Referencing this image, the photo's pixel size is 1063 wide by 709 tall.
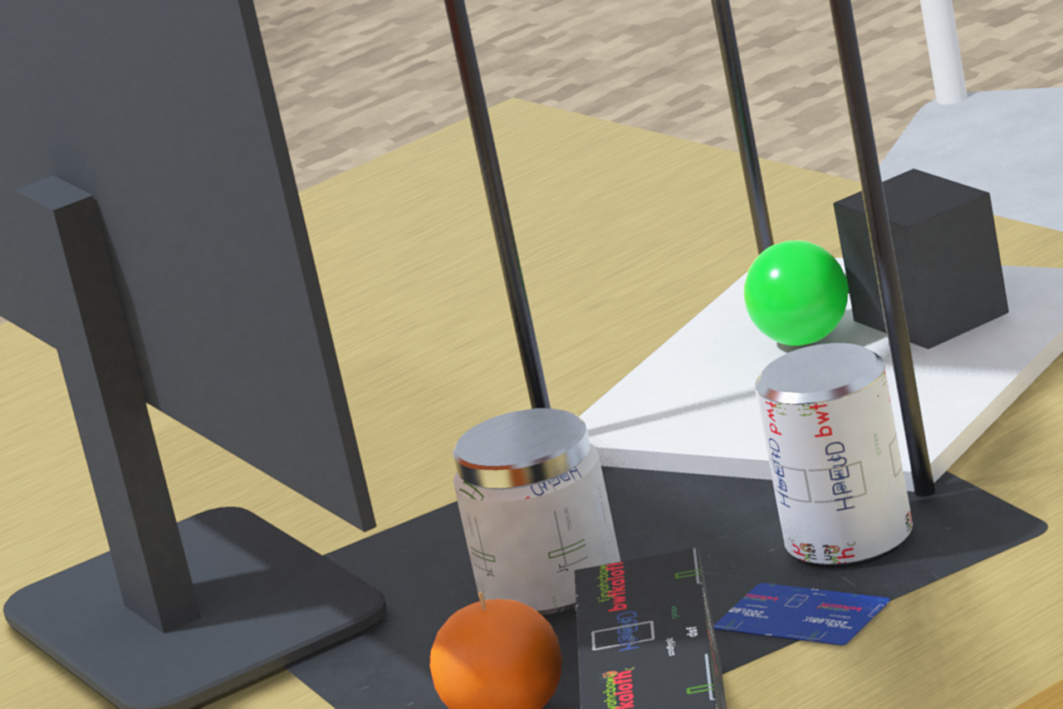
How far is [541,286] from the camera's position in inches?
104.70

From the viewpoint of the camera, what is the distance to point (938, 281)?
238.8 centimetres

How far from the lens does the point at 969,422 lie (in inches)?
90.06

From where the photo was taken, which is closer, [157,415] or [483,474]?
[483,474]

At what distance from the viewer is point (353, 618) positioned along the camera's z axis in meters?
2.22

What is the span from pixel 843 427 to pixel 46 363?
0.77 m

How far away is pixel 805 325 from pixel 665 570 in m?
0.40

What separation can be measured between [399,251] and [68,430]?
314mm

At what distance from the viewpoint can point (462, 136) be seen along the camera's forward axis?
298.0cm

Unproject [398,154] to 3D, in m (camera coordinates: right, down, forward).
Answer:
(-0.103, -0.155, 2.970)

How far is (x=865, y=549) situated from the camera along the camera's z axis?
216.6cm

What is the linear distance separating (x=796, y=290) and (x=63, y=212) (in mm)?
501

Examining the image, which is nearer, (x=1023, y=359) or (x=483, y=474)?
(x=483, y=474)

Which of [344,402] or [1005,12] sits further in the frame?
[1005,12]

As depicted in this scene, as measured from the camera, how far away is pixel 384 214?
9.361ft

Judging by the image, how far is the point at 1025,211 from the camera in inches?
127.52

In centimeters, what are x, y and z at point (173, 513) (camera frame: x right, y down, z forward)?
(-20.8, 9.2, 222.9)
